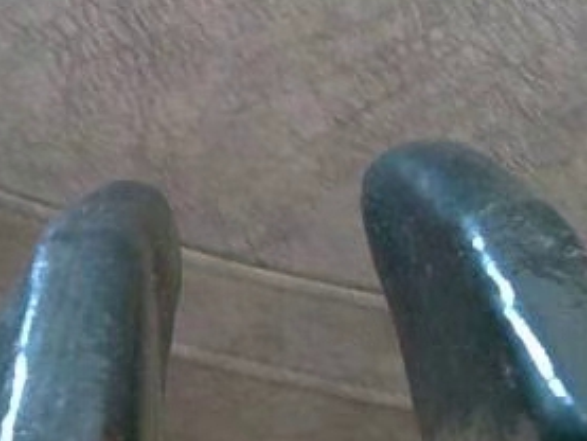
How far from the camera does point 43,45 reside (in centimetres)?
24.1

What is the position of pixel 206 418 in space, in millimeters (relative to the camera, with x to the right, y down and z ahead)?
(-30, 67, 287)

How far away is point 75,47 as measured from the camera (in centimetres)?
24.2

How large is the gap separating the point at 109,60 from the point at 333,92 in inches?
2.56

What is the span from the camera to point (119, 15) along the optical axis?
0.802 ft

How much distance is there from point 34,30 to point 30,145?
0.112 feet

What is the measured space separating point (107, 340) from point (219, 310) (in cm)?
19.6

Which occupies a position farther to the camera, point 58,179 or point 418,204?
point 58,179

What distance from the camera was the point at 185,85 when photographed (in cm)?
24.1

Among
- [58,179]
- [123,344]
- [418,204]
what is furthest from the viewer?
[58,179]

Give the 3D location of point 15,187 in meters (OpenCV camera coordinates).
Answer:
(-0.082, -0.010, 0.242)

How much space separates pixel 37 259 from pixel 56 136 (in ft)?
0.585

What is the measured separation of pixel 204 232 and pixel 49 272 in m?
0.178

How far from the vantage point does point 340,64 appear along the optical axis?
244 mm

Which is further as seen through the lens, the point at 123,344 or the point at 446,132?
the point at 446,132

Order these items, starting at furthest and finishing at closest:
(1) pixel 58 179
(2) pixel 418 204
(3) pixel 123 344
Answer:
1. (1) pixel 58 179
2. (2) pixel 418 204
3. (3) pixel 123 344

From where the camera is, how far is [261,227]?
244mm

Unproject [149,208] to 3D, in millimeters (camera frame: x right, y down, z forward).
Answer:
(-15, -1, 84)

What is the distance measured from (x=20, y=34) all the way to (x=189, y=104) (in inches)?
2.16

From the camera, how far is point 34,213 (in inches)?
9.60

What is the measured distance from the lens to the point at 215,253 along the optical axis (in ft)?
0.810

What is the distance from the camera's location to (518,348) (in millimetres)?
64
